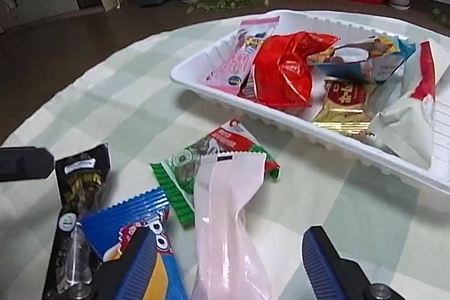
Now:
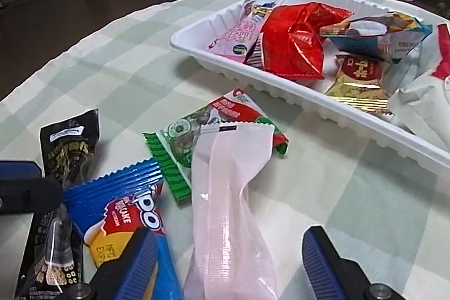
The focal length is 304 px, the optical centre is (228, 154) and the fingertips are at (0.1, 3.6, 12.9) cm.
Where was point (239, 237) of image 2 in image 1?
[237, 254]
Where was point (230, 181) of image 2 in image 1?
[227, 205]
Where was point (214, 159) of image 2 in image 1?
[213, 186]
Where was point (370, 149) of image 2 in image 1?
[356, 168]
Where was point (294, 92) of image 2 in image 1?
[284, 122]
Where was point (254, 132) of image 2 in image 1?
[248, 160]
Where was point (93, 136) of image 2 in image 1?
[104, 167]
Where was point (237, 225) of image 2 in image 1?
[235, 244]
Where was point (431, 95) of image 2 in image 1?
[410, 116]
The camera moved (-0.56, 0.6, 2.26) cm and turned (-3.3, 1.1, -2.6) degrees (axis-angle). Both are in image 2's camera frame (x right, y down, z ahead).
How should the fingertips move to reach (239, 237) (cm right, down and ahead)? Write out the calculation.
In image 1: (237, 254)
Lens distortion: small
With the camera's turn undone = (237, 254) rotated by (3.3, -1.1, 2.6) degrees = (227, 235)
Shift in x = 227 - 239 = -12 px
Pixels from centre = 227 - 228 = -1 px
Depth = (focal length * move right - pixels from centre * move ahead) / shift = (304 * (-0.56) - (-1) * 2.26) / (-12) = (-170.24 - (-2.26)) / (-12) = -167.98 / (-12) = 14.0 cm
Right of the camera = (x - centre x) * depth / focal length = (239 - 228) * 14.0 / 304 = 0.5 cm
Down from the camera = (y - centre y) * depth / focal length = (237 - 154) * 14.0 / 304 = 3.8 cm
From the fingertips = (right, down, depth) - fingertips = (0.5, 3.8, 14.0) - (0.1, 3.6, 12.9) = (0.4, 0.2, 1.1) cm
Is that point where the fingertips would close? maybe
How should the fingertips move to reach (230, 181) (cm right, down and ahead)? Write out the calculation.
In image 1: (227, 205)
Lens distortion: too large to triangulate
Depth by eye ≈ 15.1 cm
Right of the camera = (x - centre x) * depth / focal length = (230 - 228) * 15.1 / 304 = 0.1 cm
Down from the camera = (y - centre y) * depth / focal length = (181 - 154) * 15.1 / 304 = 1.3 cm
From the fingertips = (right, down, depth) - fingertips = (0.1, 1.3, 15.1) - (0.1, 3.6, 12.9) = (0.0, -2.3, 2.2) cm
Is that point where the fingertips would close? no
